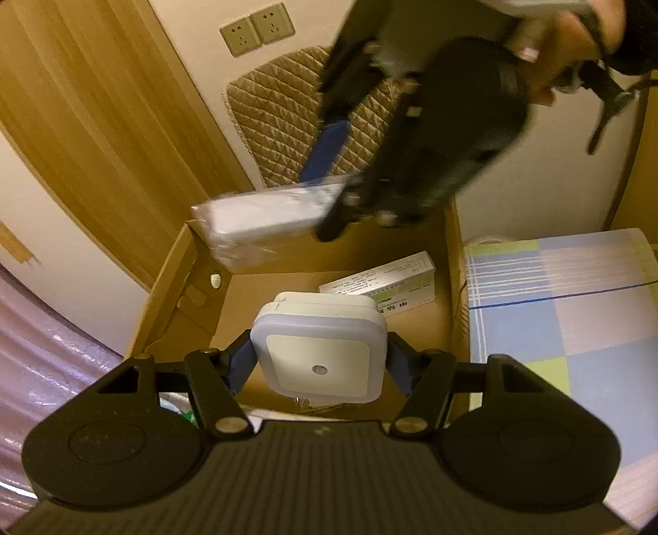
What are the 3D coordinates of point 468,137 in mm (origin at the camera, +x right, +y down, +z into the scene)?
(42, -36, 76)

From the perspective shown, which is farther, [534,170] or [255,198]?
[534,170]

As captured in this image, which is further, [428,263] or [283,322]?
[428,263]

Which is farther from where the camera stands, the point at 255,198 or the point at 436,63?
the point at 255,198

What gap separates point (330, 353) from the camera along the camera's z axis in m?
0.125

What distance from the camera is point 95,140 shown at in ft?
1.269

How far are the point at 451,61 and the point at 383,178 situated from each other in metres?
0.054

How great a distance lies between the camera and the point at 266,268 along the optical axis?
0.428m

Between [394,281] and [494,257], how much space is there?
154 millimetres

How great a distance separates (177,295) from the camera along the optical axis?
1.122 feet

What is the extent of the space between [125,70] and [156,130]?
156 millimetres

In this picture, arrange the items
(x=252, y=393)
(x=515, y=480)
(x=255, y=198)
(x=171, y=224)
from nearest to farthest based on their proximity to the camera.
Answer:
1. (x=515, y=480)
2. (x=255, y=198)
3. (x=252, y=393)
4. (x=171, y=224)

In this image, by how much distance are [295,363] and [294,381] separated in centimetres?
1.4

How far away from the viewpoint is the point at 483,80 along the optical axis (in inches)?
2.54

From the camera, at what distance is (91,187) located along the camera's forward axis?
1.274ft

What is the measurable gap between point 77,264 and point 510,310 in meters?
0.740

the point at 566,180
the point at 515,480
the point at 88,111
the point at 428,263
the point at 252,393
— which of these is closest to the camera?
the point at 515,480

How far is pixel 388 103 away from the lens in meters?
0.577

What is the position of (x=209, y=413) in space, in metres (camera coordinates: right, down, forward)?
(-0.027, 0.036, 0.062)

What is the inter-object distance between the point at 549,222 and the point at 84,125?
1.270 meters

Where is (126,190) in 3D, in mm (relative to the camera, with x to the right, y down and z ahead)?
(-353, -131, 464)

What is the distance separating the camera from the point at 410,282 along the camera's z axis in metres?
0.290

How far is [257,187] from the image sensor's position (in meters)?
0.917
